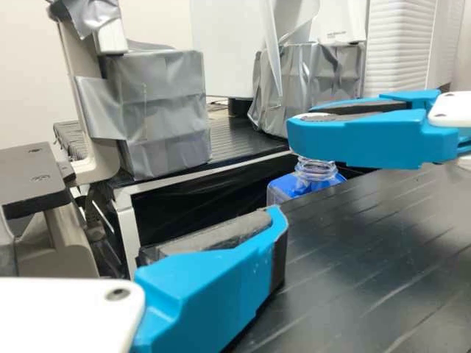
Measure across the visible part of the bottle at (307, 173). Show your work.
Real size ~ 7.0 cm
Edge pixels: (267, 187), (334, 165)
Apparent size = sqrt((334 - 267)**2 + (187 - 165)**2) = 71 px
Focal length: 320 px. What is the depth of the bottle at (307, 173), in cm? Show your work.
Depth = focal length * real size / apparent size = 320 * 7.0 / 71 = 31.5 cm
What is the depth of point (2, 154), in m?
0.330
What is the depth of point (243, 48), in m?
0.534
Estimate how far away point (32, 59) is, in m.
0.827
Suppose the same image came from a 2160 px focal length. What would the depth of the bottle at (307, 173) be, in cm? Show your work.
Depth = focal length * real size / apparent size = 2160 * 7.0 / 71 = 213.0 cm
